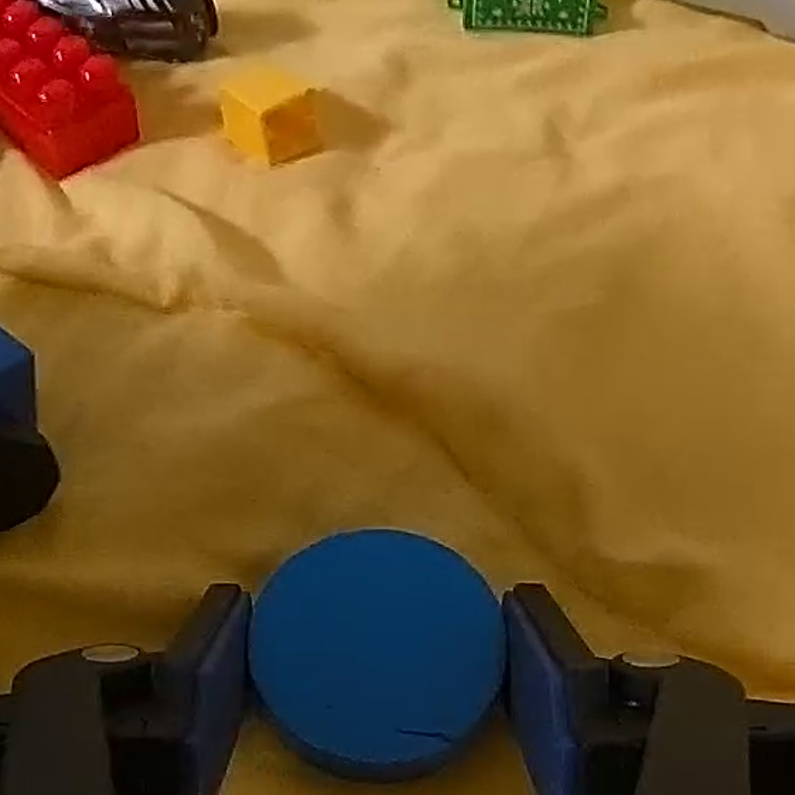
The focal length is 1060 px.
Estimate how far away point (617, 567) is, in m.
0.171
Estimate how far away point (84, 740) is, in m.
0.083
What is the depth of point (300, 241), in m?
0.224
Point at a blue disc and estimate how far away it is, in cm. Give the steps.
Position in the image: (374, 655)
Endpoints: (376, 529), (376, 780)
Size in the image = 780 - 529 = 251 px
True size ≈ 3.5 cm
Distance = focal length * true size / size in the image = 1060 * 3.5 / 251 = 14.8 cm
